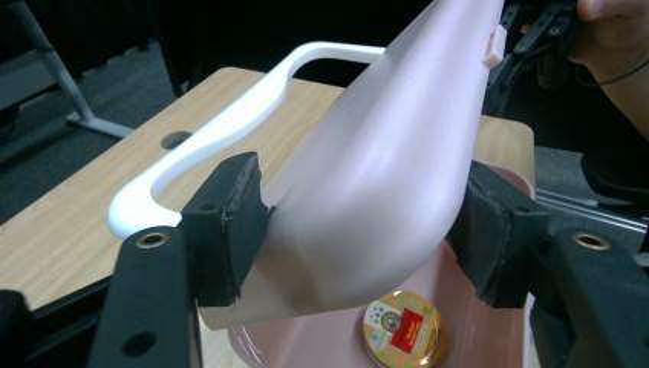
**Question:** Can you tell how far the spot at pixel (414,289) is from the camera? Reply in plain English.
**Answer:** Estimated at 33.5cm.

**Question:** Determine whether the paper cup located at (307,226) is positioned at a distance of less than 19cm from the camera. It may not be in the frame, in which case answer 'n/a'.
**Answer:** n/a

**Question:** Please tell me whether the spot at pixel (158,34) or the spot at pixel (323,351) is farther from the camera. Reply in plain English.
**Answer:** Looks like the spot at pixel (158,34).

